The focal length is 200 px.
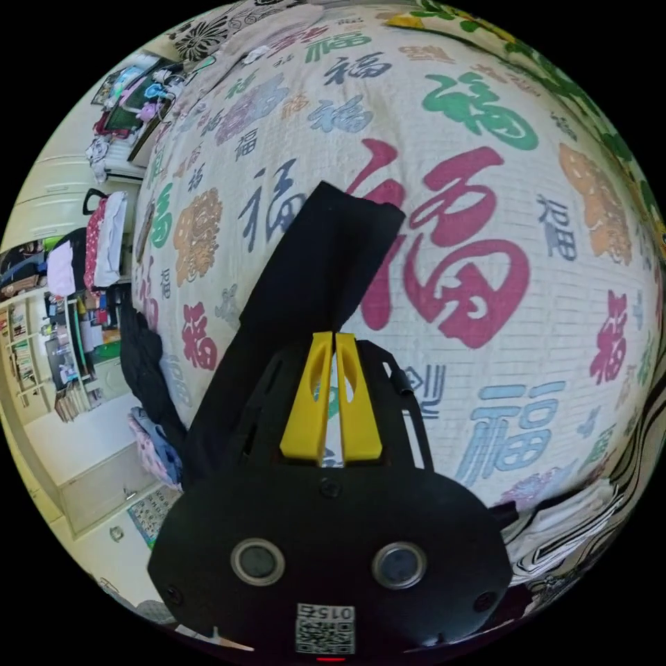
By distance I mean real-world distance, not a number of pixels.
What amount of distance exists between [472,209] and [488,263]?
0.051 m

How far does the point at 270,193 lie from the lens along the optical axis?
191 millimetres

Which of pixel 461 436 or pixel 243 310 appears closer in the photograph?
pixel 461 436

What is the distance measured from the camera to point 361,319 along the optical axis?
185mm

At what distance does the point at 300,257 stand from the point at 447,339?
0.538 feet

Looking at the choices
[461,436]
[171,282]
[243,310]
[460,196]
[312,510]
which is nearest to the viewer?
[312,510]

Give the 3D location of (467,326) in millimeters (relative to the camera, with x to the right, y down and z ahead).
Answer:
(117, -11, 152)

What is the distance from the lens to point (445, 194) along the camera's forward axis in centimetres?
13.0

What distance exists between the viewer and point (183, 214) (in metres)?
0.268

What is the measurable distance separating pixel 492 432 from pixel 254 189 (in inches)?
15.94

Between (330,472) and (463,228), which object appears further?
(463,228)

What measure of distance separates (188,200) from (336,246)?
13.66 inches

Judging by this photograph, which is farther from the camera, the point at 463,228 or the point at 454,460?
the point at 454,460

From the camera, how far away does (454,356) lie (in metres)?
0.162

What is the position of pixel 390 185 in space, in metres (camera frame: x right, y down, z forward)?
(0.051, -0.143, 0.146)

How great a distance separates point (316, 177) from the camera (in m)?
0.168

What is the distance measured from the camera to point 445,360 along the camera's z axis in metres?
0.165

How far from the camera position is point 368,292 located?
178 millimetres

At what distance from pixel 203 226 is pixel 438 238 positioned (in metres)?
0.333

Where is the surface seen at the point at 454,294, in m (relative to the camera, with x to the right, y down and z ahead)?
(0.103, -0.039, 0.150)

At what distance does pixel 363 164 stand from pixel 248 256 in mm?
169

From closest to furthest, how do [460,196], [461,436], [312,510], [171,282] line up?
[312,510] → [460,196] → [461,436] → [171,282]

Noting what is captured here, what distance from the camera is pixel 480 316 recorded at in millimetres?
145
